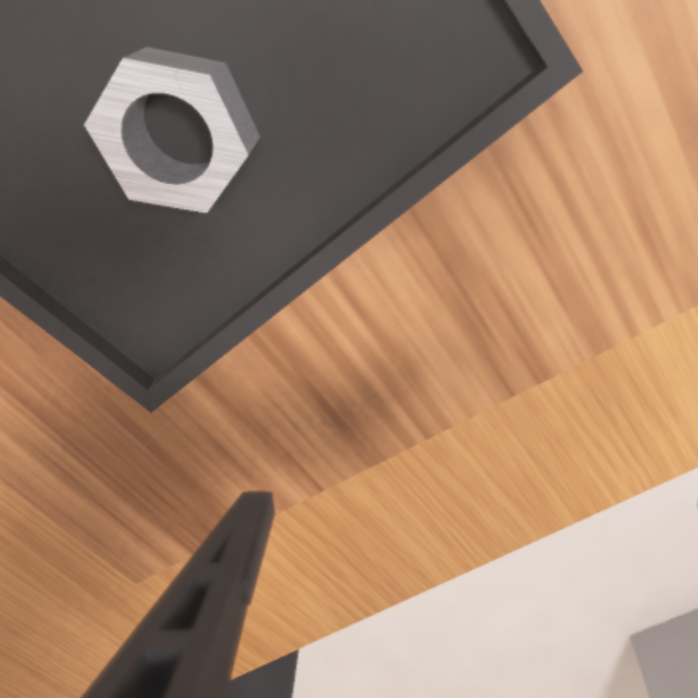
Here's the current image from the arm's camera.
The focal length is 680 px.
[request] What's the left-right separation from the fingertips to the tray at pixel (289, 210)? Give it in m. Tell me briefly.
[reply] Probably 0.053m left.
[request] Am I to the right of the nut, meaning I should slide left?
[reply] Yes
[request] What lateral offset do the fingertips have to make up to be aligned with point (530, 69)? Give it in m. Tell me briefly.
[reply] 0.023m right or so.
[request] How much more forward travel do the fingers need to be level with the tray? Give it in m. Tell me briefly.
[reply] I'd say 0.132m.
